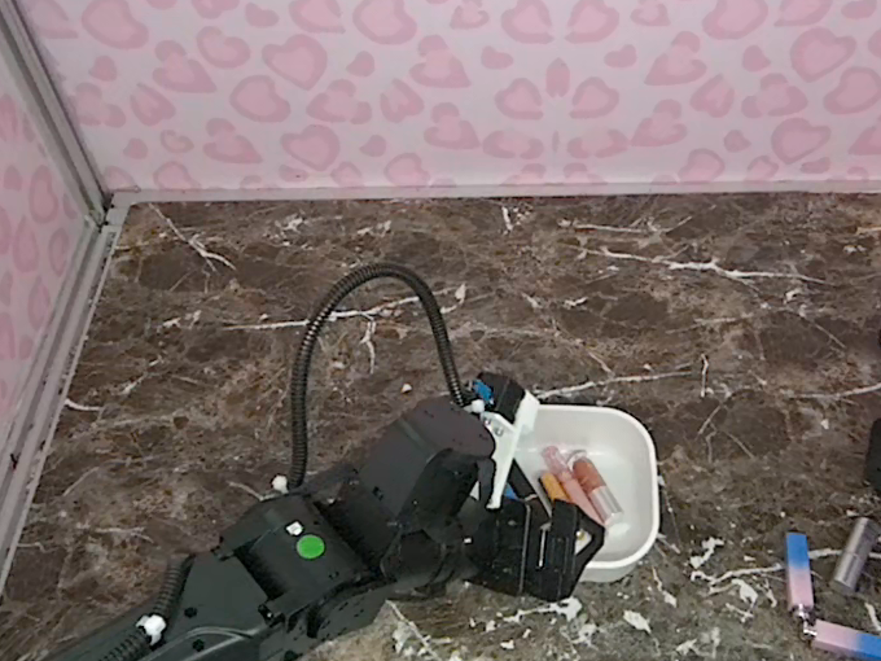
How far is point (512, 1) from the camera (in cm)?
107.3
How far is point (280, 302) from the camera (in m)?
1.135
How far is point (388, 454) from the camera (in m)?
0.579
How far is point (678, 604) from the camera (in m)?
0.899
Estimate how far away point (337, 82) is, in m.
1.152
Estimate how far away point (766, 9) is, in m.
1.084
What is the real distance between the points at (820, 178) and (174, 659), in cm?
103.0
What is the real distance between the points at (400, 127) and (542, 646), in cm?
63.3
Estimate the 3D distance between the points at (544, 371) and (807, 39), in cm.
48.4
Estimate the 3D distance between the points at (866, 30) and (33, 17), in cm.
93.5
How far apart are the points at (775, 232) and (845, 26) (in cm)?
25.6
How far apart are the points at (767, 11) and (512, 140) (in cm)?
34.1
